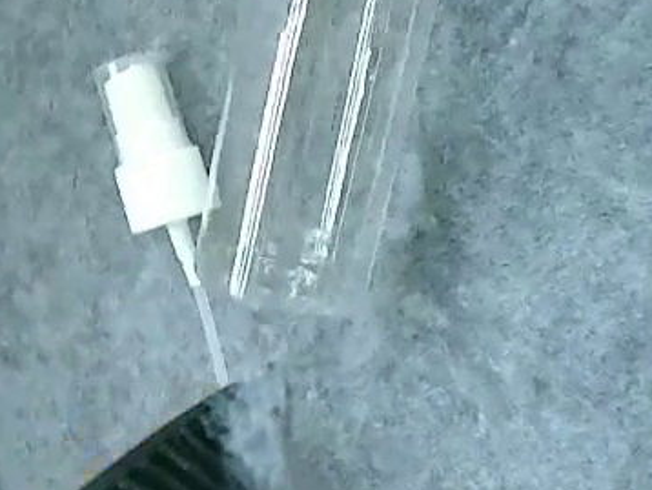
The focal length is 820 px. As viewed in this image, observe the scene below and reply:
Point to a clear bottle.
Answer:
(326,102)

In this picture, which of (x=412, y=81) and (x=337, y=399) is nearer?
(x=412, y=81)

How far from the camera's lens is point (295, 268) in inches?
8.47

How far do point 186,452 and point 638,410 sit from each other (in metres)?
0.135

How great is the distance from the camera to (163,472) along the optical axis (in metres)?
0.104

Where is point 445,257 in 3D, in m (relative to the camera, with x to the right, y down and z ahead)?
(0.030, 0.003, 0.205)

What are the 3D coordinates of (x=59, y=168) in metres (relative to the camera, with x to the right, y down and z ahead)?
(-0.073, -0.021, 0.224)

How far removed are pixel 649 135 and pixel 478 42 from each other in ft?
0.144

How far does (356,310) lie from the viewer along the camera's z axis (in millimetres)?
214

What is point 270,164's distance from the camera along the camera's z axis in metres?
0.210

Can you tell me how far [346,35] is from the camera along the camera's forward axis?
0.649ft

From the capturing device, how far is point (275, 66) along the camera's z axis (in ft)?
0.668

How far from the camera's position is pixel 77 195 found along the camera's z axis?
225mm

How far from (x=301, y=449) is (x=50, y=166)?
0.342ft

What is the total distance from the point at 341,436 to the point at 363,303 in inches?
1.54

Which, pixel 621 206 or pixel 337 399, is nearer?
pixel 621 206

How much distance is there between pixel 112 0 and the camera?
210mm

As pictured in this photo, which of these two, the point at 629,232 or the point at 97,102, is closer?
the point at 629,232
